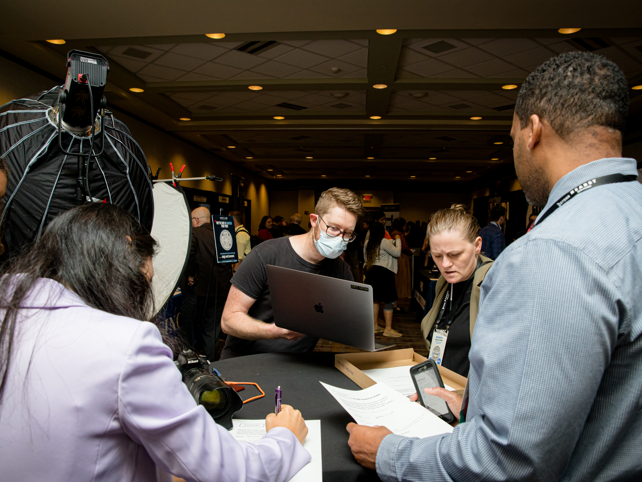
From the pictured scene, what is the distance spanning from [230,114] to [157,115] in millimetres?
1199

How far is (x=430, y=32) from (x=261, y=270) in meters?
3.16

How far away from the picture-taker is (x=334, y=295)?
1357 millimetres

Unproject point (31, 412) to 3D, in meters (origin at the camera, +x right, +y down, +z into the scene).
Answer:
(-0.46, 0.27, 0.63)

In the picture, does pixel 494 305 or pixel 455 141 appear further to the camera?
pixel 455 141

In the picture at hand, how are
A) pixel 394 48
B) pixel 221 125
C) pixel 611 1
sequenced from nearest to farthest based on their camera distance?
1. pixel 611 1
2. pixel 394 48
3. pixel 221 125

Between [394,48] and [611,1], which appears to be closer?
[611,1]

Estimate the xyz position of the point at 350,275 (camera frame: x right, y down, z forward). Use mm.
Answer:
(156, 183, 2135)

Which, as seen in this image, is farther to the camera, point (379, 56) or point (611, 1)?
point (379, 56)

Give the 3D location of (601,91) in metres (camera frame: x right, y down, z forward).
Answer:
(0.50, -0.27, 0.71)

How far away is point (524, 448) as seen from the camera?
24.8 inches

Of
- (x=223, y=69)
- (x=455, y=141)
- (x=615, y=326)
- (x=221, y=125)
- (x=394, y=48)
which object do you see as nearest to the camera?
(x=615, y=326)

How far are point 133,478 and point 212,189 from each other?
30.4 ft

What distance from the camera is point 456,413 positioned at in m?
1.18

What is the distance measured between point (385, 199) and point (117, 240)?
16.2 metres

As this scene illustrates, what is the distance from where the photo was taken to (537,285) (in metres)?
0.64

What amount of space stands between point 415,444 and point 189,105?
6.55 meters

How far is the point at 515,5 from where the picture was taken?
3.26 meters

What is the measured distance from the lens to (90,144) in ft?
3.80

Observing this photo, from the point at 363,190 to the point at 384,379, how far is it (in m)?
15.4

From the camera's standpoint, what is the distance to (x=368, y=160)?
11.5 m

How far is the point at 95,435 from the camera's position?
65 cm

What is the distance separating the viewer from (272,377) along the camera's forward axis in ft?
4.89
